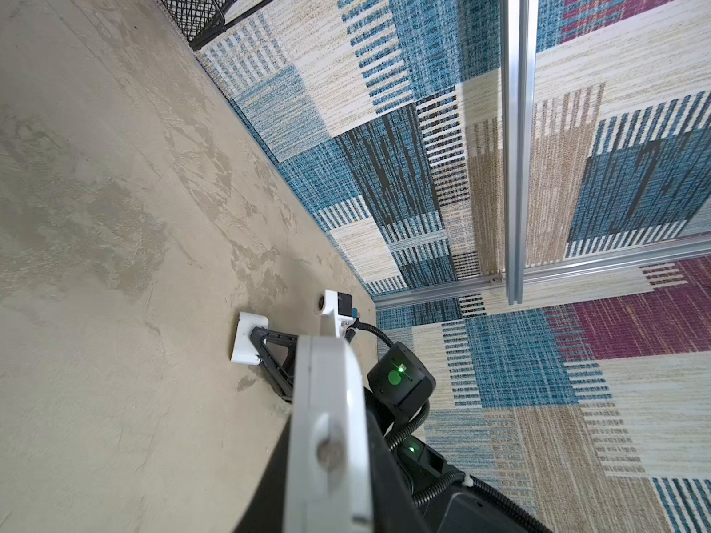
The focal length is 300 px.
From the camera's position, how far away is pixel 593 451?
657mm

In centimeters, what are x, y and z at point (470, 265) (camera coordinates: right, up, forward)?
(31.2, 0.4, 85.3)

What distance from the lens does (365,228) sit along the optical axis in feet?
2.353

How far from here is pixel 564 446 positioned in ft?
2.217

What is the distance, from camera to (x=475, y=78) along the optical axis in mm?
449

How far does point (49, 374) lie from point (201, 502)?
17.2cm

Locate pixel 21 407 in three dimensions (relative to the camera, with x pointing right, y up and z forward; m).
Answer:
(-0.203, -0.081, 0.165)

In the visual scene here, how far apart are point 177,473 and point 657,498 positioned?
80.8cm

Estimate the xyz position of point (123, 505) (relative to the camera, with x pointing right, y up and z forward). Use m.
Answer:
(-0.170, -0.164, 0.208)

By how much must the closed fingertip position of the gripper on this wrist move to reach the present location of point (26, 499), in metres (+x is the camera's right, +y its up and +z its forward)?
(-0.184, -0.081, 0.067)

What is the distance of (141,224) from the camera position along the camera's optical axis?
259 millimetres

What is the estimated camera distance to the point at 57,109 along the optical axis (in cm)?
20.8

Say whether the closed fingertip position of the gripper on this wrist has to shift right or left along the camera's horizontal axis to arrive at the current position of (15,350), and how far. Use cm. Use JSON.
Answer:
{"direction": "left", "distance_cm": 20.0}

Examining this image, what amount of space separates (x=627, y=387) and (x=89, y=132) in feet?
3.198

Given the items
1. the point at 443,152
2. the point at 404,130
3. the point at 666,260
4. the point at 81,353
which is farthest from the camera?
the point at 666,260

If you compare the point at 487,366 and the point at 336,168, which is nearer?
the point at 336,168

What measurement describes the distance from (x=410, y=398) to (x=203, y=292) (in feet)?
0.879

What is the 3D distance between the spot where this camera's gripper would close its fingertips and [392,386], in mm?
296

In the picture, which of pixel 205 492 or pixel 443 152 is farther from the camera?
pixel 443 152

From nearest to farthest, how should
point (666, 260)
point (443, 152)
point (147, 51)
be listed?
point (147, 51)
point (443, 152)
point (666, 260)

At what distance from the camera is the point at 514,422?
72.4cm

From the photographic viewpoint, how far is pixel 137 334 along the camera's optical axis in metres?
0.238

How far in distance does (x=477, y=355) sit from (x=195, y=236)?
74.8 centimetres

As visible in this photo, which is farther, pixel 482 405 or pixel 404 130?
pixel 482 405

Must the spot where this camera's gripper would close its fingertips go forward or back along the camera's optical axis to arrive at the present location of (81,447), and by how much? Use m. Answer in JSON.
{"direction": "forward", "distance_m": 0.095}

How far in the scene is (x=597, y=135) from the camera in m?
0.523

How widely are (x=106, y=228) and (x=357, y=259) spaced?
623 mm
